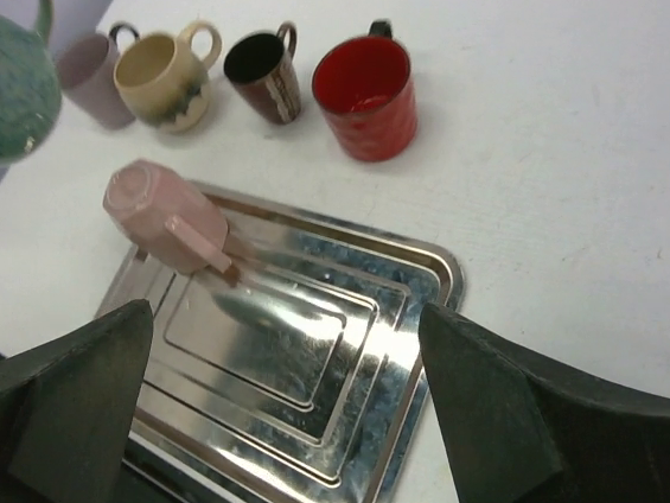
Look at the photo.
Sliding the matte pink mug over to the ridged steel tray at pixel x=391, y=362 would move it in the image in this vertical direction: down.
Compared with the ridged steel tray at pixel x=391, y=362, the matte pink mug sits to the left in the photo.
